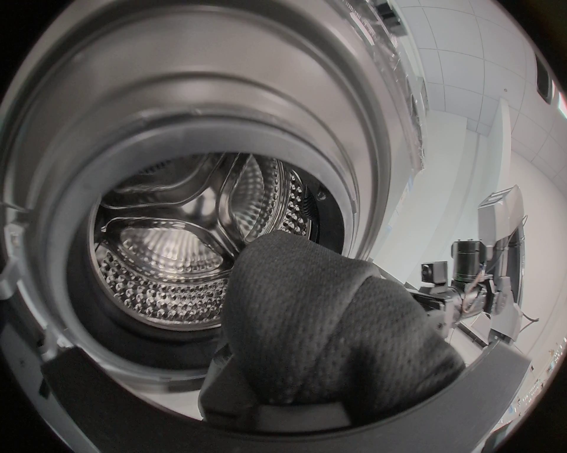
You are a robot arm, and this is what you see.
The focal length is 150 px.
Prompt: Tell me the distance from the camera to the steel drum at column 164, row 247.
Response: Roughly 0.320m.

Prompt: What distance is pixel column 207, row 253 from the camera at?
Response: Roughly 0.396m.

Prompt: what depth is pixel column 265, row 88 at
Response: Roughly 0.064m.

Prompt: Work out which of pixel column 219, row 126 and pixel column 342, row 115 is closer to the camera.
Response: Pixel column 219, row 126.

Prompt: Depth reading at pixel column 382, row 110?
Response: Roughly 0.104m.

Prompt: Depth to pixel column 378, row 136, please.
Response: Roughly 0.122m.

